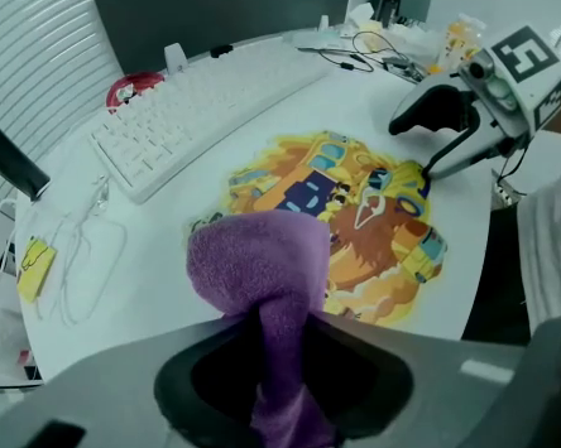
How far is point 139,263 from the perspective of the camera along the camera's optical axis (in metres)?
0.138

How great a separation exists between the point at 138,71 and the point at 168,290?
38.9cm

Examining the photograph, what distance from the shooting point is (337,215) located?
0.159 meters

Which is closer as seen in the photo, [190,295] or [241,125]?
[190,295]

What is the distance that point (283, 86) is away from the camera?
223 millimetres

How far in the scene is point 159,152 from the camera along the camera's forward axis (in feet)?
0.514

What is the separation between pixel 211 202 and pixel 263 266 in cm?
9.8

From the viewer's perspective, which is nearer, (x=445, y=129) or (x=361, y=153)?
(x=361, y=153)

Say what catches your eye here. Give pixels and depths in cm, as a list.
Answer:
- purple cloth (262, 265): 9.2 cm

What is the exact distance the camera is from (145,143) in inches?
6.17

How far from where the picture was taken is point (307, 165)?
0.600 feet

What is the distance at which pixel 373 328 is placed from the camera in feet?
0.224

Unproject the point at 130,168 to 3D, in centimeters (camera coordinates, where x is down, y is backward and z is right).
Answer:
(-5.1, -14.7, -13.9)

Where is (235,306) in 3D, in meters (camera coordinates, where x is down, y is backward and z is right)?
(0.043, -0.093, -0.023)

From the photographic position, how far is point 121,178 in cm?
14.5

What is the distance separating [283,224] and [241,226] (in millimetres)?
23

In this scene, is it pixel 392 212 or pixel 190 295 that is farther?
pixel 392 212

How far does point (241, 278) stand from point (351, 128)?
0.220m
